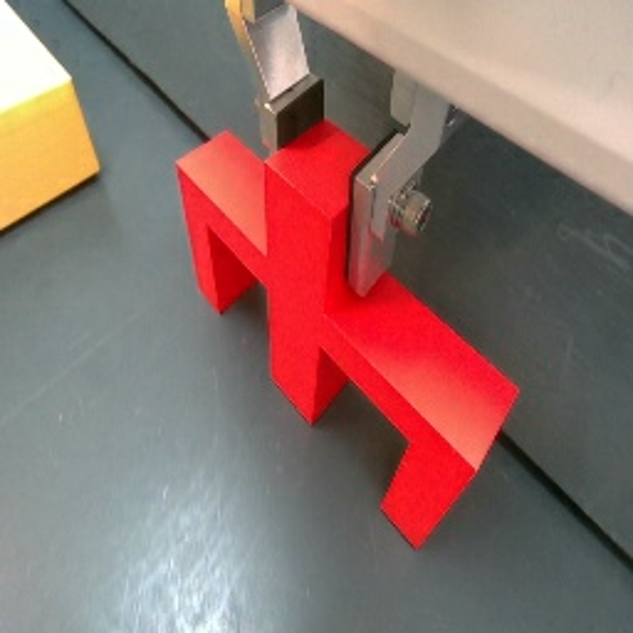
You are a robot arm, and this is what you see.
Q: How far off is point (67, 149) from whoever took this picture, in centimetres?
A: 24.4 cm
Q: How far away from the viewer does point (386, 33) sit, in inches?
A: 3.0 in
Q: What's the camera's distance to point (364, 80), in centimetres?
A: 21.8 cm
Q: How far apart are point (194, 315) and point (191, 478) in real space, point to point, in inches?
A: 2.8 in
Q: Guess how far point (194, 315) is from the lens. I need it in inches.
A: 8.7 in
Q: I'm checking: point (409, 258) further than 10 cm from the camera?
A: yep
